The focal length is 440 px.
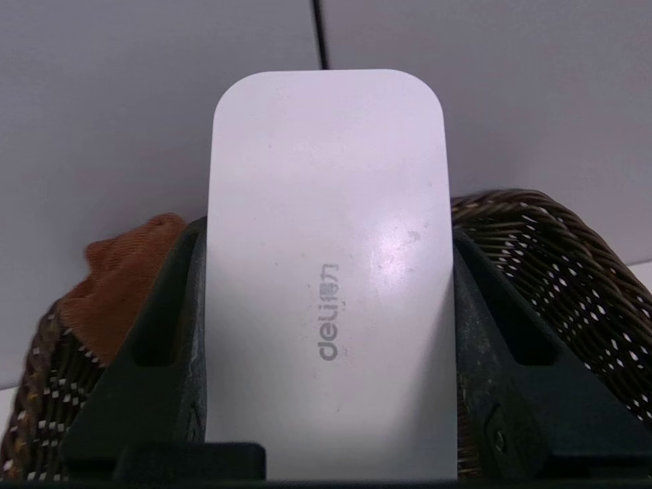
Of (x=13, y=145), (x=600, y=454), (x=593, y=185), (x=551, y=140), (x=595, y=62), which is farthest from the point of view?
(x=593, y=185)

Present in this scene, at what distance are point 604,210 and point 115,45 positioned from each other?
1.008 ft

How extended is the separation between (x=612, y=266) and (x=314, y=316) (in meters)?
0.195

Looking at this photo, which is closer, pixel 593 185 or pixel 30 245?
pixel 30 245

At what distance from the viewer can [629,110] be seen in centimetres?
25.2

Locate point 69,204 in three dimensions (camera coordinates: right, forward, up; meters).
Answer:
(-0.139, 0.225, 0.022)

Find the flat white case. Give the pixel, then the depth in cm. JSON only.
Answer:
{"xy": [326, 272], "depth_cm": 11.7}

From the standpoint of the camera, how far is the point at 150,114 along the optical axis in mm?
201

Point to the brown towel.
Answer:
(122, 285)

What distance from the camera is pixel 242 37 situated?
18.5 cm

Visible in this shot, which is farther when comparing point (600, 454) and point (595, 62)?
point (595, 62)

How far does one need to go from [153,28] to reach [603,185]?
27.4cm

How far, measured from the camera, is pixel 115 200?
22.9 cm

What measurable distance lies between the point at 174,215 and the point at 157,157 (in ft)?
0.125

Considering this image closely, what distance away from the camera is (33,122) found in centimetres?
19.2

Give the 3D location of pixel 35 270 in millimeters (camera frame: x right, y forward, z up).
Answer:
(-178, 251, -16)

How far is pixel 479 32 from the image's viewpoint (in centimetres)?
20.5

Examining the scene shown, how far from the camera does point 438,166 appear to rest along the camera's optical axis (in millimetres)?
123

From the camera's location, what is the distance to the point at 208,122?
0.209 meters
